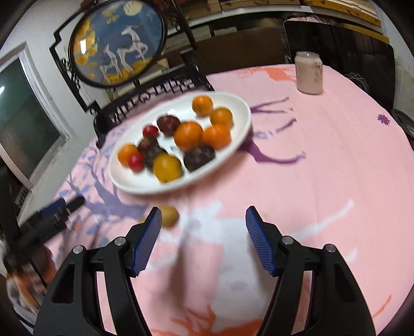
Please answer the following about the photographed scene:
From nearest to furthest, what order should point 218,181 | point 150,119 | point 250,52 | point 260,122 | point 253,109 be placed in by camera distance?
point 218,181 → point 260,122 → point 253,109 → point 150,119 → point 250,52

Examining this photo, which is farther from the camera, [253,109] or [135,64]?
[135,64]

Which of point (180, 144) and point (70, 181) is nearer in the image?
point (180, 144)

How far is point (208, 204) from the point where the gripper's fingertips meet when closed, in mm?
47

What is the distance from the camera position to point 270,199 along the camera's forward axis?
6.07 inches

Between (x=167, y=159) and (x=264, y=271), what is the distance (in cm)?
16.0

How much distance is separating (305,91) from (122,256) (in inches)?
15.38

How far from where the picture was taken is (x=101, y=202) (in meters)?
0.24

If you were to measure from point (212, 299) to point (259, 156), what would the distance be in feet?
0.56

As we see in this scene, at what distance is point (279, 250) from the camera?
70 millimetres

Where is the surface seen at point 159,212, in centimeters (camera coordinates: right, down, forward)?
(-3.5, 3.5, 11.8)

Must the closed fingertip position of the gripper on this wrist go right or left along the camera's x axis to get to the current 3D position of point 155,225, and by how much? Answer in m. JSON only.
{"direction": "left", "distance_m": 0.036}

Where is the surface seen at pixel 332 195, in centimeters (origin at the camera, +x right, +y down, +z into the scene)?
(13.3, 2.8, 12.6)

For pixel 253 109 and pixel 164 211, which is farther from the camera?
pixel 253 109

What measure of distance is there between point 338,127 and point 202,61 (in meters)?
1.06

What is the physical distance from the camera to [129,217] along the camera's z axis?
0.644ft

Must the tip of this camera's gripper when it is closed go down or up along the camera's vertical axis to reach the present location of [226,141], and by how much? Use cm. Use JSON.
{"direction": "up", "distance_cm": 7.2}

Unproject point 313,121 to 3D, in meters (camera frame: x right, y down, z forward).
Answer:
(0.174, -0.076, 0.204)

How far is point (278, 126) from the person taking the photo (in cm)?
22.0

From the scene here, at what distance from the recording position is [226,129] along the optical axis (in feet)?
0.68

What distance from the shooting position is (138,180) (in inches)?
9.11

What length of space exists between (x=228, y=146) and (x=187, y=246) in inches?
5.32

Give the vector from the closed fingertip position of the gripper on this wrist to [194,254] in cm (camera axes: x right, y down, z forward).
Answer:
(-1.2, 4.8, 1.2)

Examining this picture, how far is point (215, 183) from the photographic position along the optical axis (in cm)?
19.3

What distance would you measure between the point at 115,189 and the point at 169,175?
137 mm

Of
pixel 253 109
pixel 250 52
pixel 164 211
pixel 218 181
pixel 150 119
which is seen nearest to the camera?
pixel 164 211

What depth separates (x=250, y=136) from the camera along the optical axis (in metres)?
0.23
